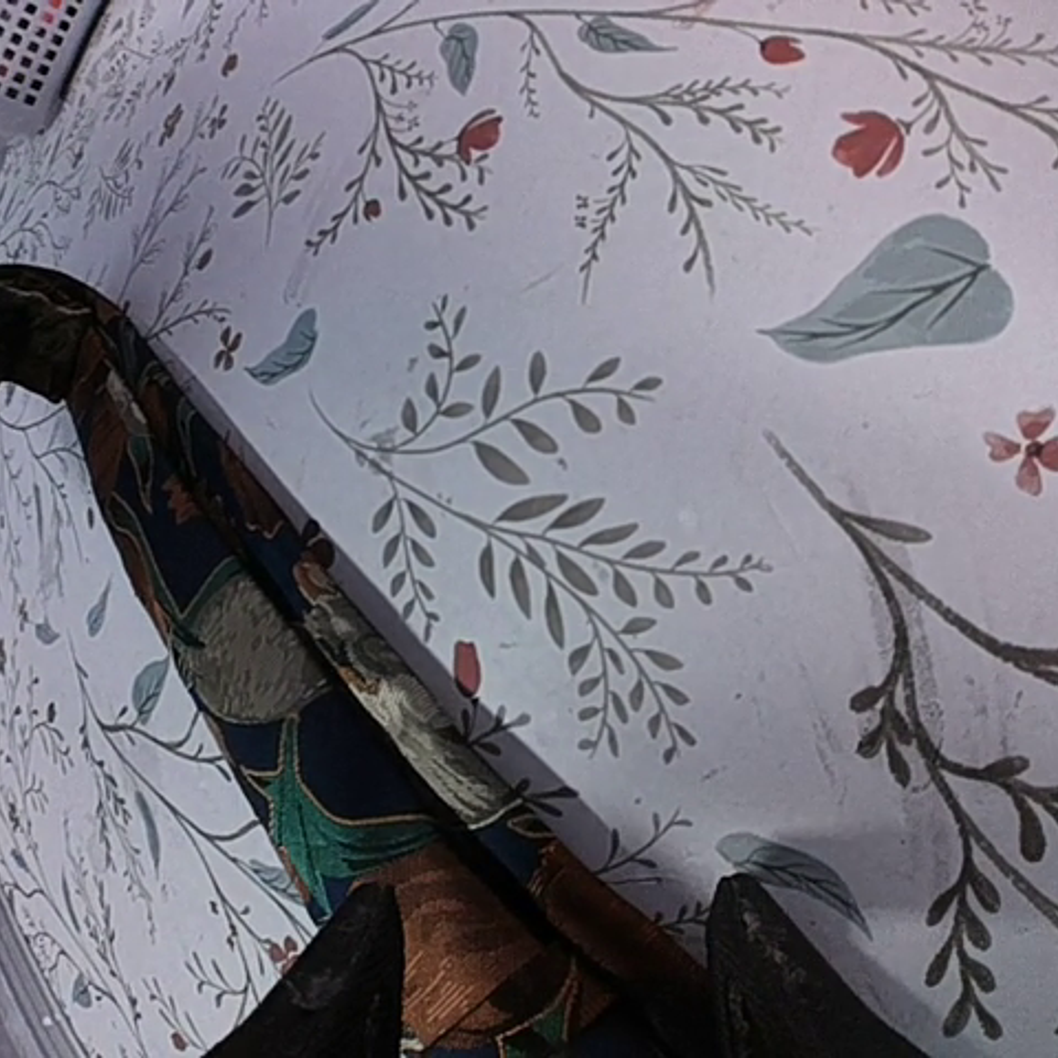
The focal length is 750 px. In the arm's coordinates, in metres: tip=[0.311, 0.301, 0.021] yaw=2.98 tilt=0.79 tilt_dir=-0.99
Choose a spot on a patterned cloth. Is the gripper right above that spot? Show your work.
Patterned cloth: pixel (369, 792)
Spot straight below the gripper: (588, 888)
Gap right in the picture ≈ -0.038 m
Gap up in the picture ≈ 0.011 m
Picture right, in the arm's axes = (cos(yaw), sin(yaw)) = (cos(2.98), sin(2.98)) = (-0.987, 0.161)
Picture up, in the arm's axes = (-sin(yaw), cos(yaw)) = (-0.161, -0.987)
Move = gap right * picture right + gap up * picture up = -0.038 * (-0.987, 0.161) + 0.011 * (-0.161, -0.987) = (0.036, -0.017) m
Goal = tip + move = (0.311, 0.301) + (0.036, -0.017) = (0.347, 0.284) m
Length of the move = sqrt(0.036^2 + (-0.017)^2) = 0.040 m
Lined up (within 0.02 m)? 0.040 >= 0.02, so no
